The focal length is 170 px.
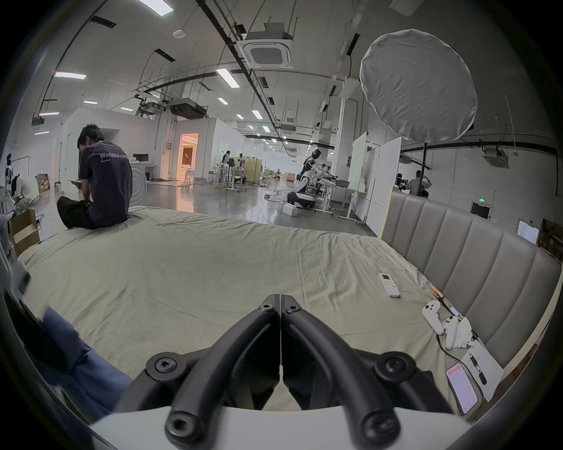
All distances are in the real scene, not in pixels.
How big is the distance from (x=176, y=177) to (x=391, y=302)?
813.7 cm

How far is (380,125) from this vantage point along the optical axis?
510.5cm

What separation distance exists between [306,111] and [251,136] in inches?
110.73

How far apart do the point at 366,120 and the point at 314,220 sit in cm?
485.7

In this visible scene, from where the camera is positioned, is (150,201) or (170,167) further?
(170,167)

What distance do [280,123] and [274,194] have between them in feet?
13.262

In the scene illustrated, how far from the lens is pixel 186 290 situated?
386 mm

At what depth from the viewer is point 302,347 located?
6.3 cm

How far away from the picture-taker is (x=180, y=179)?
20.770 ft

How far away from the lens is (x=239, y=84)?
12.259 ft

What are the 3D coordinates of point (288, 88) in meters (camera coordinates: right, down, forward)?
(0.279, -5.725, 5.404)

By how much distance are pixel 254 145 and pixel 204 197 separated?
13.211 ft

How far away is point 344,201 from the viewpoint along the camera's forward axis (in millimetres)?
4904

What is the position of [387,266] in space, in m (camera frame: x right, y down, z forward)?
(0.499, 0.192, 0.667)

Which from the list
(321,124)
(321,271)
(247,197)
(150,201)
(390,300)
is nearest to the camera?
(390,300)

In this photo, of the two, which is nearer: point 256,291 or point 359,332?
point 359,332

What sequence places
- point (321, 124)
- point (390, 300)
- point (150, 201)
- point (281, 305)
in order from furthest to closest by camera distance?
point (321, 124) > point (150, 201) > point (390, 300) > point (281, 305)

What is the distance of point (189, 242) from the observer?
2.123ft

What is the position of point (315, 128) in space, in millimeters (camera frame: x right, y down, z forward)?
(1531, -4359, 6615)

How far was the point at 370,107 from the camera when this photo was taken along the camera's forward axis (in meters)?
4.857

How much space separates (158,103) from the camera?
14.820ft

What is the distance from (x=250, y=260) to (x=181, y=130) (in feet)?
26.988

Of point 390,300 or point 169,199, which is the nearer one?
point 390,300
